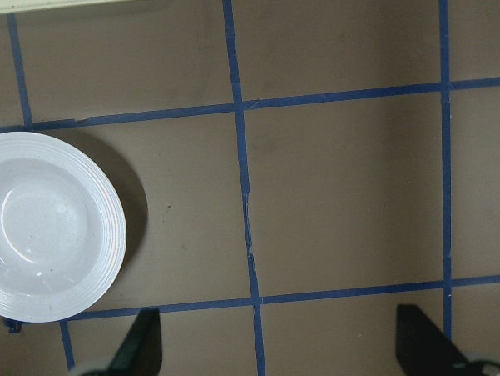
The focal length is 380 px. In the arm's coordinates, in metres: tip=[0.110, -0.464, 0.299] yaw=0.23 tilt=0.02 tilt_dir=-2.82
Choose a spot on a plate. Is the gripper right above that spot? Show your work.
Plate: pixel (51, 219)
Where the gripper would land: (262, 200)
Gap right in the picture ~ -0.252 m
Gap up in the picture ~ -0.019 m
Picture right, in the arm's axes = (cos(yaw), sin(yaw)) = (cos(0.23), sin(0.23)) = (0.974, 0.228)
Picture up, in the arm's axes = (-sin(yaw), cos(yaw)) = (-0.228, 0.974)
Move = gap right * picture right + gap up * picture up = -0.252 * (0.974, 0.228) + (-0.019) * (-0.228, 0.974) = (-0.241, -0.076) m
Target = tip + move = (0.110, -0.464) + (-0.241, -0.076) = (-0.131, -0.540) m
Length of the move = sqrt((-0.241)**2 + (-0.076)**2) = 0.253 m
Lined up (within 0.02 m)? 0.253 >= 0.02, so no
